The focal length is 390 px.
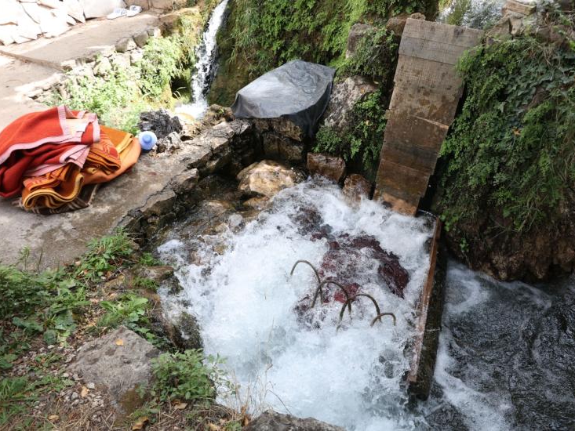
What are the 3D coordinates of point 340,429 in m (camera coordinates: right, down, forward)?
(0.35, 1.44, 2.62)

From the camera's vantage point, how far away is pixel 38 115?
17.2 ft

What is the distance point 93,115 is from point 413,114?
470cm

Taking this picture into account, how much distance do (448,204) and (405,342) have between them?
7.02 ft

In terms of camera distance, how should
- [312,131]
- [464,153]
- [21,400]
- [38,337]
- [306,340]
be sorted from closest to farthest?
[21,400] → [38,337] → [306,340] → [464,153] → [312,131]

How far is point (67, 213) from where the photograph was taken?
5.03 m

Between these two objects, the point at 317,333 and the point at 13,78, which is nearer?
the point at 317,333

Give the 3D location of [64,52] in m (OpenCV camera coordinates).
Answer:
(-4.54, -3.32, 7.95)

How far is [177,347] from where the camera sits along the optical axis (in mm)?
3903

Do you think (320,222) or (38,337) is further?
(320,222)

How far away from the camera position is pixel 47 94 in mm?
7060

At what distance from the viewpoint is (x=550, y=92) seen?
4151 millimetres

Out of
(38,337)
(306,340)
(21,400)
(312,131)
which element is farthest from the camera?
(312,131)

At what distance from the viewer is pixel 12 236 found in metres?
4.60

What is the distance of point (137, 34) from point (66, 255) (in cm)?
617

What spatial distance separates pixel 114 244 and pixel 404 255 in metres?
3.75

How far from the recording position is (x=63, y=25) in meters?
8.98

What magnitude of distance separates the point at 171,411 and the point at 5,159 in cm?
393

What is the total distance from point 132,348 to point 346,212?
3.65 m

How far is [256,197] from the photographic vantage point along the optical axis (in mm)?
6177

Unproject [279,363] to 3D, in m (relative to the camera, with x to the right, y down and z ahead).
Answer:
(-0.08, 1.55, 4.10)

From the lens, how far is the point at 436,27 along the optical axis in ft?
16.8

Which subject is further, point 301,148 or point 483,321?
point 301,148
